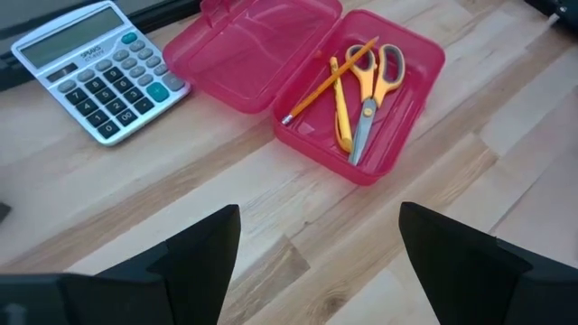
how far away is the yellow-handled scissors at 372,95 from the camera in this shot
36 cm
Do you think the red case at 405,128 or point 206,248 is closer to the camera?
point 206,248
Please give distance of the red case at 405,128 from the yellow pen at 341,108.
8 cm
Depth to the grey calculator at 95,68, please.
32 cm
